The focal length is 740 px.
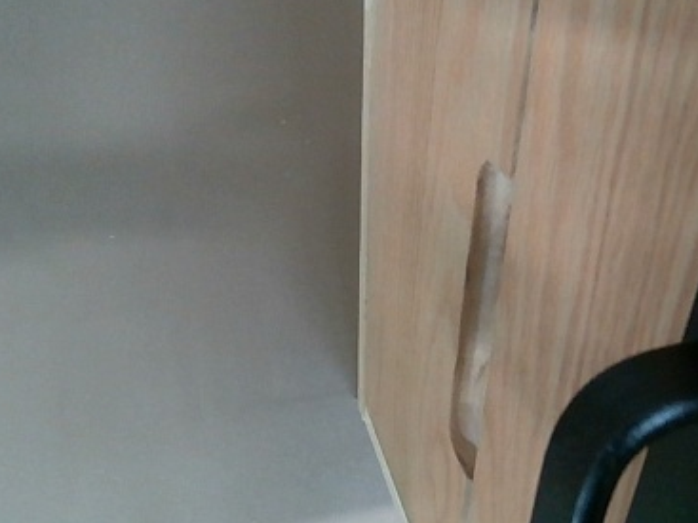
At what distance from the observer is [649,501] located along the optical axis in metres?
0.150

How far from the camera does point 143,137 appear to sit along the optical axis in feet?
1.129

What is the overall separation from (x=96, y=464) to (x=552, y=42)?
1.193ft

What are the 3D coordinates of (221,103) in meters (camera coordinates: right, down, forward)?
(-0.057, -0.071, 0.344)

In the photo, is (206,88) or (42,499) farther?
(42,499)

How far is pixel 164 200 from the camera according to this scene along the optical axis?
361mm

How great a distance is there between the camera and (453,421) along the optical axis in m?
0.282

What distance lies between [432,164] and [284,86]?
104 mm

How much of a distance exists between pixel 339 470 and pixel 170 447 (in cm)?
11.2

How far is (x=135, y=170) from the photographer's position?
1.151 feet

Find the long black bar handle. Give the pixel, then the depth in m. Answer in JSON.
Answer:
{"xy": [596, 493], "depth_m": 0.119}

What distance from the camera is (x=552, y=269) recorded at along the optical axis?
190 millimetres

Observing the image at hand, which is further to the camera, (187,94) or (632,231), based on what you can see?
(187,94)

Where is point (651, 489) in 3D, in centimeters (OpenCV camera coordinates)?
(6.4, 4.8, 14.8)

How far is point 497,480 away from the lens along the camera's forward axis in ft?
0.797

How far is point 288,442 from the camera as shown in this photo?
46.0cm

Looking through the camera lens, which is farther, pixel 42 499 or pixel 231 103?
pixel 42 499

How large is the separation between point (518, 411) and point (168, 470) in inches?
11.39
